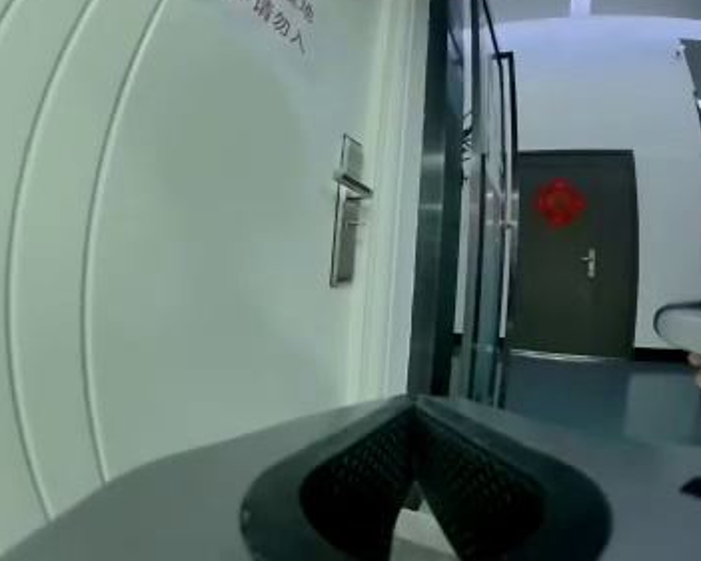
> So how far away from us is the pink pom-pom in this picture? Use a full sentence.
I can't tell, because I don't see any pink pom-pom.
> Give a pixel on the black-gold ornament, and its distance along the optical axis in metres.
This image doesn't seem to have a black-gold ornament in it.
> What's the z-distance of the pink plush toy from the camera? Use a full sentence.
I can't tell, because I don't see any pink plush toy.
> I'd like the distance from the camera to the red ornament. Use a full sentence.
In this image, the depth of the red ornament is roughly 2.75m.
